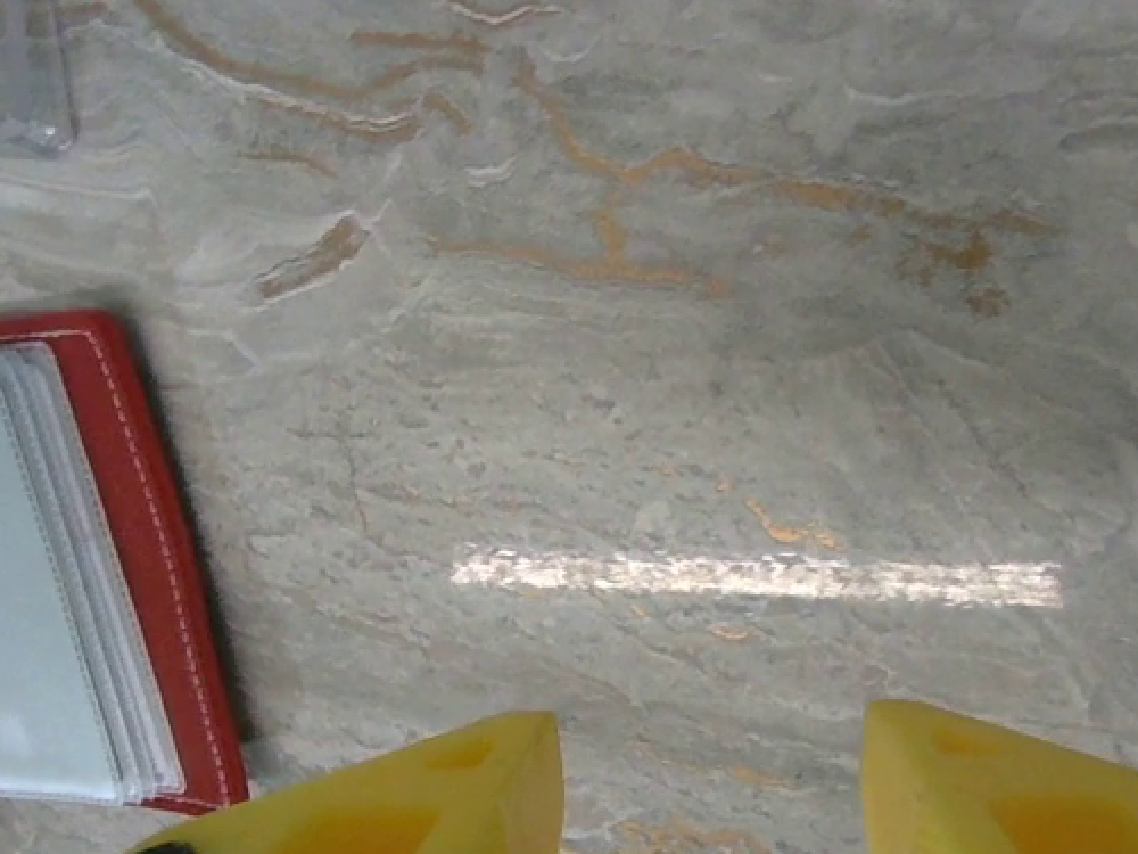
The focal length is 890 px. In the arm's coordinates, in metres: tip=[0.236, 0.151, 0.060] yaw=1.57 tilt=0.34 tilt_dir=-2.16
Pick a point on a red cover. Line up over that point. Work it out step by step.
Red cover: pixel (89, 342)
Where the gripper would land: (795, 559)
Error right in the image ≈ -0.125 m
Error up in the image ≈ 0.031 m
Image right, in the arm's axes = (cos(yaw), sin(yaw)) = (cos(1.57), sin(1.57)) = (0.001, 1.000)
Image up, in the arm's axes = (-sin(yaw), cos(yaw)) = (-1.000, 0.001)
Move = error right * image right + error up * image up = -0.125 * (0.001, 1.000) + 0.031 * (-1.000, 0.001) = (-0.031, -0.125) m
Goal = tip + move = (0.236, 0.151) + (-0.031, -0.125) = (0.205, 0.026) m
Length of the move = sqrt((-0.031)^2 + (-0.125)^2) = 0.129 m
Lined up before moving (within 0.02 m)? 0.129 >= 0.02, so no
